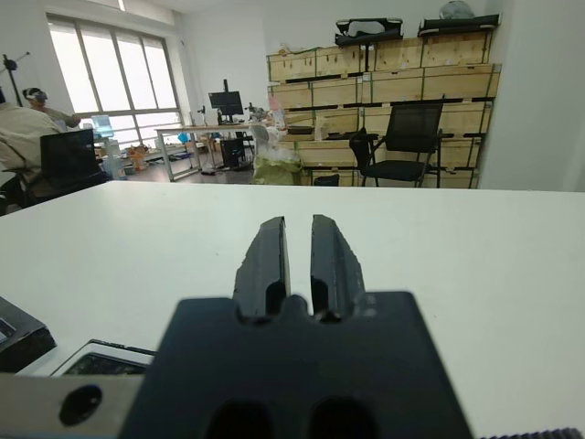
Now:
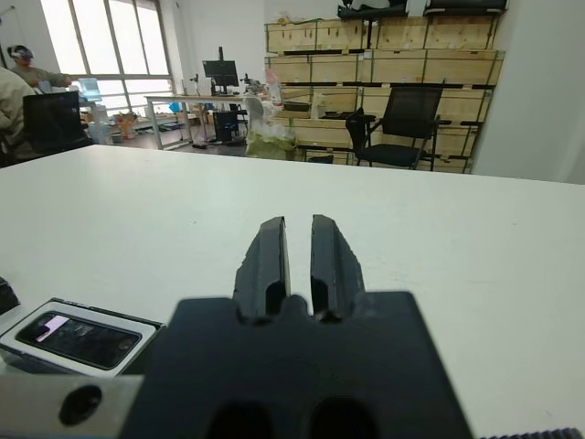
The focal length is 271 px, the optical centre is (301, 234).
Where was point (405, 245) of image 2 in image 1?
[425, 267]
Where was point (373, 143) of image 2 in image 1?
[377, 160]
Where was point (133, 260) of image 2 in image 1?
[162, 295]
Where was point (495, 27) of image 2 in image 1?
[490, 42]
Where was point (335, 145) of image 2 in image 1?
[340, 165]
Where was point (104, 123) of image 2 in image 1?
[117, 157]
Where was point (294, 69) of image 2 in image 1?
[296, 95]
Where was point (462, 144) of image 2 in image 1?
[467, 156]
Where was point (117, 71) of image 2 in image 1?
[128, 107]
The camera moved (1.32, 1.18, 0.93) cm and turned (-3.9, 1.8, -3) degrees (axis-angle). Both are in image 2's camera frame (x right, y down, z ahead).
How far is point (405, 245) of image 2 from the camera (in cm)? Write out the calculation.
In image 1: (425, 267)
Lens distortion: small
With the camera's turn undone = (425, 267) rotated by (3.9, -1.8, 3) degrees = (413, 254)
Disparity in y = 254 - 245 = 9 px, too small to triangulate
Estimated depth ~ 33.0 cm
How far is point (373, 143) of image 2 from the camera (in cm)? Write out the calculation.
In image 1: (377, 160)
Lens distortion: small
With the camera's turn undone = (377, 160) rotated by (3.9, -1.8, 3) degrees = (374, 144)
Disparity in x = 374 - 373 = 1 px, too small to triangulate
Estimated depth ~ 263.9 cm
